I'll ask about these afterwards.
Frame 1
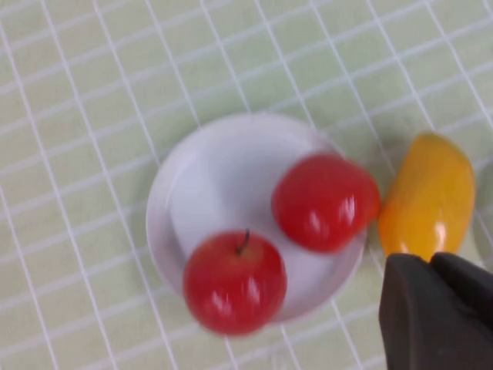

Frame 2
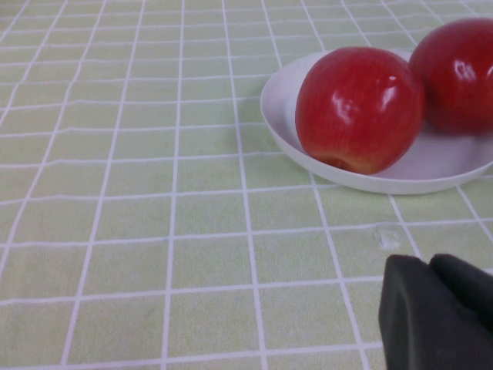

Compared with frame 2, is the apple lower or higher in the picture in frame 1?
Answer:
lower
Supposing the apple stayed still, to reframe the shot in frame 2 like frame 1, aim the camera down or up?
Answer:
up
